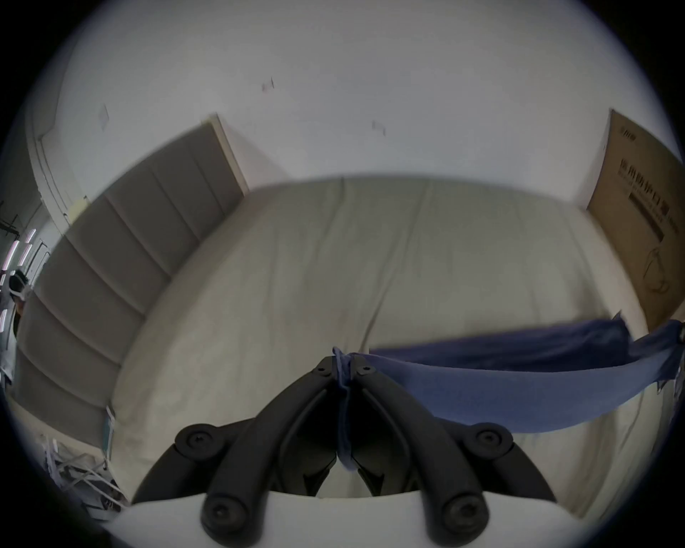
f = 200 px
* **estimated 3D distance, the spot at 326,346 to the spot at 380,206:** 14.3 in
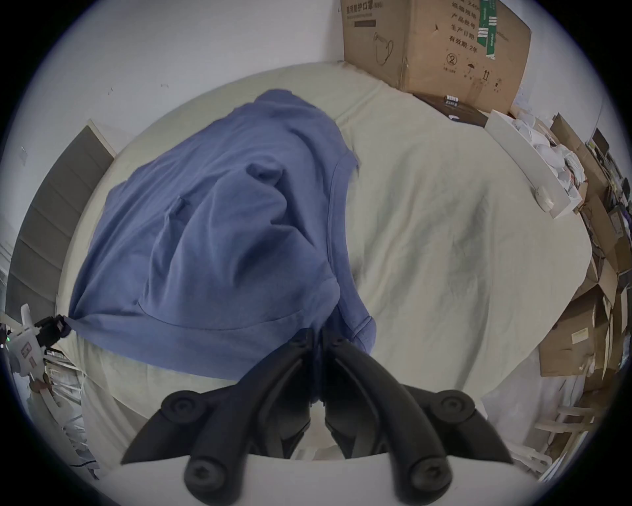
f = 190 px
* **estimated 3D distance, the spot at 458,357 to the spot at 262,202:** 8.7 in
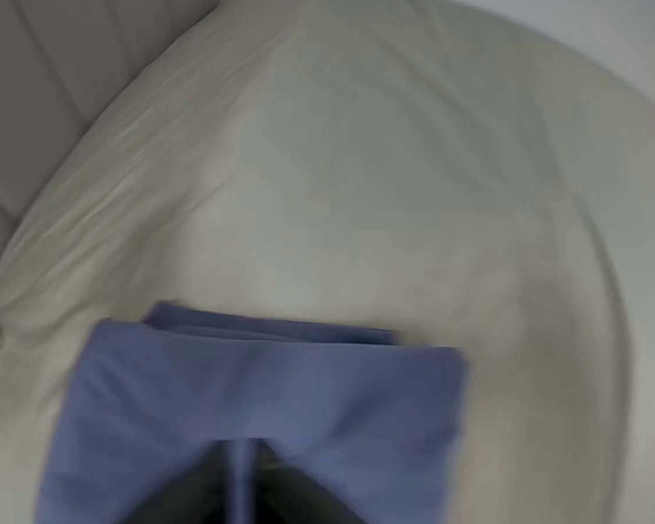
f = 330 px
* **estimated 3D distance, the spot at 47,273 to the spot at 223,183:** 7.4 in
